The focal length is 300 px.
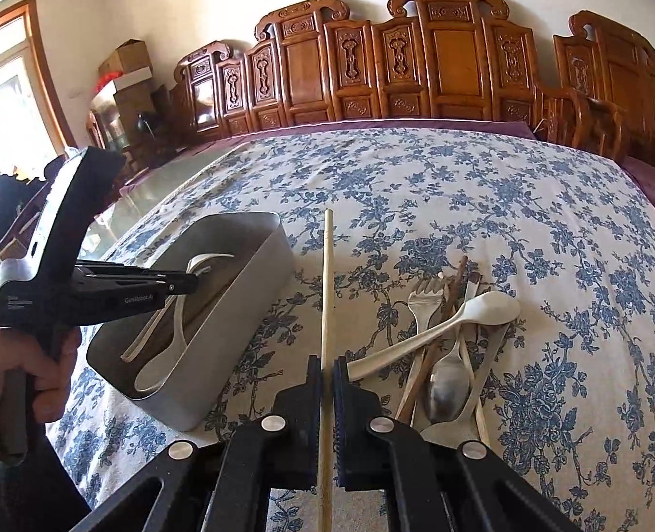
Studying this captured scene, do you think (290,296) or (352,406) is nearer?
(352,406)

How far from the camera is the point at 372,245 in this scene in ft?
0.99

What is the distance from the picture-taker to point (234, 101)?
4.771ft

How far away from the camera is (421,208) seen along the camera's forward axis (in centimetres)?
33.9

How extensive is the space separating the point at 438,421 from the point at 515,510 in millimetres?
125

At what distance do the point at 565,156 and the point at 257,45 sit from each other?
1511mm

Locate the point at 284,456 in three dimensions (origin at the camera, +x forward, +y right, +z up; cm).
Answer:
(6.6, -1.2, -5.0)

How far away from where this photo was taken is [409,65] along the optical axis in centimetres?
102.1

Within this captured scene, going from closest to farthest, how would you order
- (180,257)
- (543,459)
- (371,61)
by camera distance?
(543,459) < (180,257) < (371,61)

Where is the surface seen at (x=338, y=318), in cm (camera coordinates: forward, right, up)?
(23.6, 0.9, -4.2)

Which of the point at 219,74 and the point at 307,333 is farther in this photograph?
the point at 219,74

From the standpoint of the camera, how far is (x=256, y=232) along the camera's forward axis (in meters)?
0.31

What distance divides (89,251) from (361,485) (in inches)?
28.30

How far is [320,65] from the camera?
1178mm

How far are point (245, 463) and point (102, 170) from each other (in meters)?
0.17

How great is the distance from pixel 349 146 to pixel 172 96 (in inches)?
70.35

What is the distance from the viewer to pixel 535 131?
2.648ft

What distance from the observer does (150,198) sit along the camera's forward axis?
2.125 feet

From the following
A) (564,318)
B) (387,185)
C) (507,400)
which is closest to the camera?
(507,400)

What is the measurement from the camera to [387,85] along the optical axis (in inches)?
43.64

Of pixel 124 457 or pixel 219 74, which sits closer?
pixel 124 457

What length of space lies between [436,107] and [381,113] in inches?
9.71

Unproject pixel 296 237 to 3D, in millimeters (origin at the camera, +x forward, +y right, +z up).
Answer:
(342, -36, 34)
